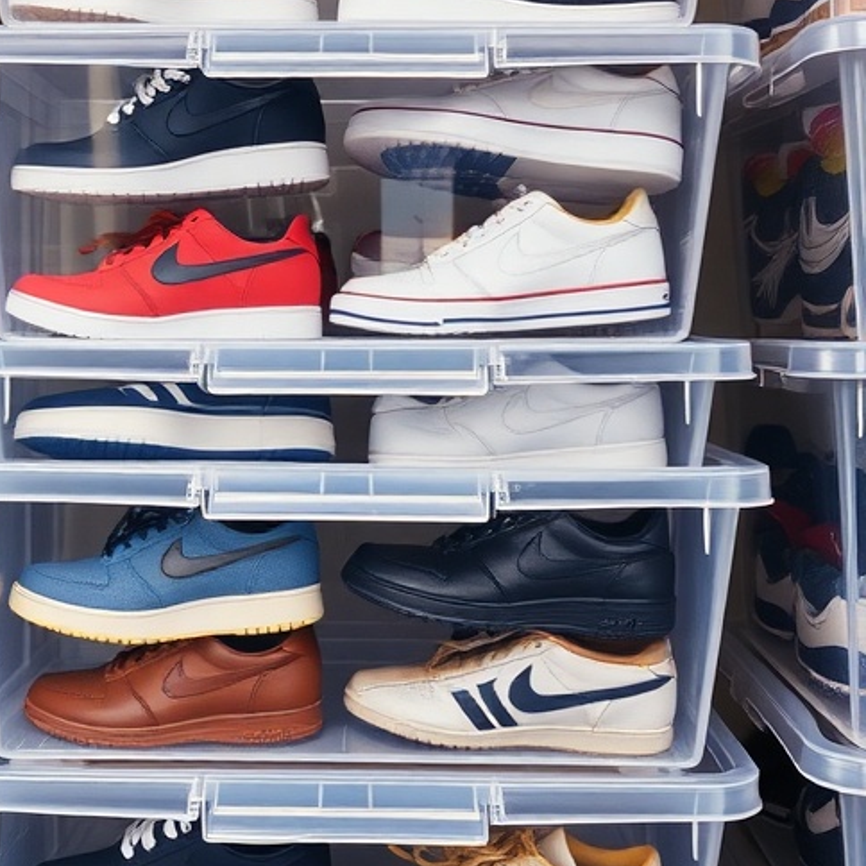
depth of the clear plastic storage bin @ (310,491) - 1.5 meters
the surface at (421,185) depth from viewpoint - 1.5 meters
the white sneaker @ (523,276) depth from viewpoint - 1.5 meters
